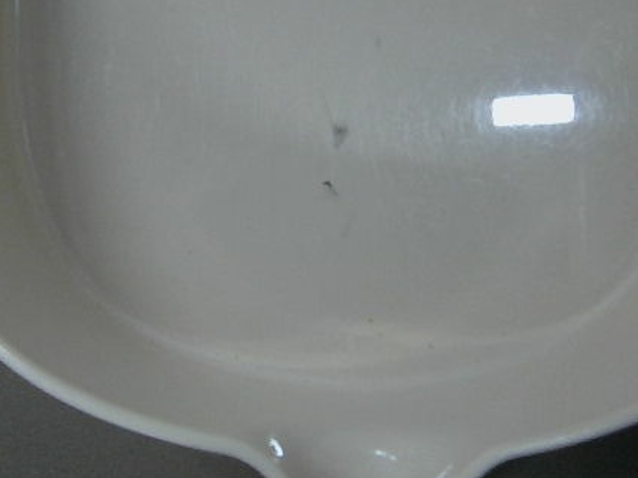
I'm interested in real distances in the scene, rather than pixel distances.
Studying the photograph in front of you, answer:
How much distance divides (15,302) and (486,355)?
0.418 feet

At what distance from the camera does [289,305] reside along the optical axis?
208 millimetres

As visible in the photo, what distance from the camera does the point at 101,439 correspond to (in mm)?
208

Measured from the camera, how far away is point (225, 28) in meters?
0.220

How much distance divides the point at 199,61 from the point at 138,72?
0.019 metres

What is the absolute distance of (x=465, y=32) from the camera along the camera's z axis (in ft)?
0.727

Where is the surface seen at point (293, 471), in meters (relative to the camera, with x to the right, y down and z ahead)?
(-0.005, 0.050, 0.155)

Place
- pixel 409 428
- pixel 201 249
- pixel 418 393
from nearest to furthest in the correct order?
pixel 409 428, pixel 418 393, pixel 201 249

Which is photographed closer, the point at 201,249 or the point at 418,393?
the point at 418,393

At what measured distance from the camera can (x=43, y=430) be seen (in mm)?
208

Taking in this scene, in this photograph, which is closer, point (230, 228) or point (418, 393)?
point (418, 393)

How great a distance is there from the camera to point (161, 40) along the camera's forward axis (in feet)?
0.721

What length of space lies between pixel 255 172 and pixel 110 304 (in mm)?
58

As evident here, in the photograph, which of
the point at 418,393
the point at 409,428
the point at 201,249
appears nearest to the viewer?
the point at 409,428

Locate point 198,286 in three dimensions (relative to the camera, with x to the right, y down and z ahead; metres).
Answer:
(-0.036, 0.014, 0.209)

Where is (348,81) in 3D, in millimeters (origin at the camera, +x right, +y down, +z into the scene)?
(9, -49, 219)

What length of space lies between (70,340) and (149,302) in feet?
0.098

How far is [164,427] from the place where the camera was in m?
0.156

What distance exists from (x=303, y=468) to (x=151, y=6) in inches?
5.84

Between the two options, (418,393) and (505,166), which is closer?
(418,393)

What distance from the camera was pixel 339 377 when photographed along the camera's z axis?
0.198 metres

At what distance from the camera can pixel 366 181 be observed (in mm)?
214

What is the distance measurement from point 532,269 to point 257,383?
8.7 centimetres
